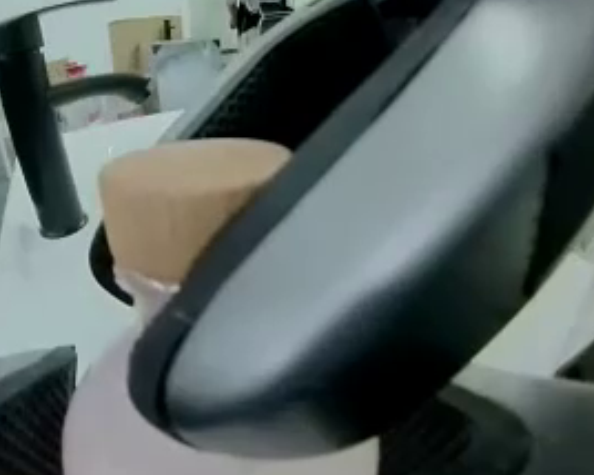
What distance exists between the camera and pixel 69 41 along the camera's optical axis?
1.91 meters

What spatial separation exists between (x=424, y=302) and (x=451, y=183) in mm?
42

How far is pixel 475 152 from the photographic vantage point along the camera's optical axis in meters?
0.12

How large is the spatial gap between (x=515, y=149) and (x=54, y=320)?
0.884ft

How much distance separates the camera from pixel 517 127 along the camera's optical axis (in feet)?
0.39

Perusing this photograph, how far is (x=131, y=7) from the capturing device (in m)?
2.09

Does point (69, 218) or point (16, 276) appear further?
point (69, 218)

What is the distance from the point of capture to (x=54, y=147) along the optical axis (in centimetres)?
22.1

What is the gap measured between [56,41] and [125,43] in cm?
56.8

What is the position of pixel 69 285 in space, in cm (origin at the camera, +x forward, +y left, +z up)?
(21.8, 16.9, -4.2)

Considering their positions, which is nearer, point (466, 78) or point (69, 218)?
point (466, 78)

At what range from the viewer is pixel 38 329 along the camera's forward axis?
0.18 m

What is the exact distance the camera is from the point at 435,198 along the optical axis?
116 mm

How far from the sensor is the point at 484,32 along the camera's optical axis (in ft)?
0.37

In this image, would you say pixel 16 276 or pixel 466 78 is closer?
pixel 466 78

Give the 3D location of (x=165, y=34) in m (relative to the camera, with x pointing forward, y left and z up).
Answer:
(2.366, 1.072, 1.732)

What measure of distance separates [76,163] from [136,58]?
2.56 meters

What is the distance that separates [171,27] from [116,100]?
0.89 meters

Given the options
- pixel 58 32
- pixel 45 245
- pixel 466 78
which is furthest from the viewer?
pixel 58 32

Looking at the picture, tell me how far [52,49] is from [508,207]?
294.1cm

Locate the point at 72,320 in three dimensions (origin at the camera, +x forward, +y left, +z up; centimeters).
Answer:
(19.4, 14.8, -6.2)

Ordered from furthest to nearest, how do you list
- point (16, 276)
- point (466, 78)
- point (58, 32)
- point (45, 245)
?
point (58, 32), point (45, 245), point (16, 276), point (466, 78)

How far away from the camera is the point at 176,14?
236.3 cm
